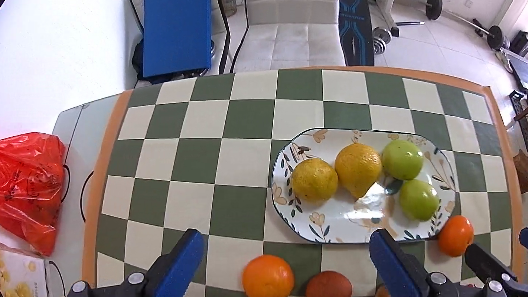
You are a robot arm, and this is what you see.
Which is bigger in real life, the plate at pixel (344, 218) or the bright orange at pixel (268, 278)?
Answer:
The plate.
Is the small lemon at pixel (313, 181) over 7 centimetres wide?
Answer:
No.
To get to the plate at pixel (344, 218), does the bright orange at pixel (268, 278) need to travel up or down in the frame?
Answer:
Up.
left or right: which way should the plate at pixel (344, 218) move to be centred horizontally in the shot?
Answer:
Left.
